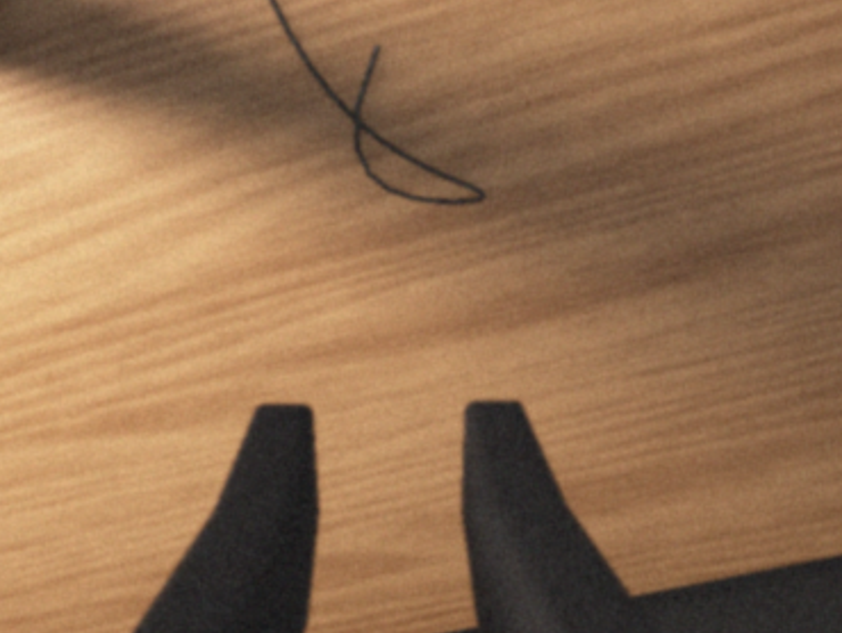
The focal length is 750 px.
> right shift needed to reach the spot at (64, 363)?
no
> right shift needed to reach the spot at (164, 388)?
no
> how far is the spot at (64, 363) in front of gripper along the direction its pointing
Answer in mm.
305 millimetres in the pointing direction.
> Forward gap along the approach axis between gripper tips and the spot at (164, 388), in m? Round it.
Around 0.30 metres forward.
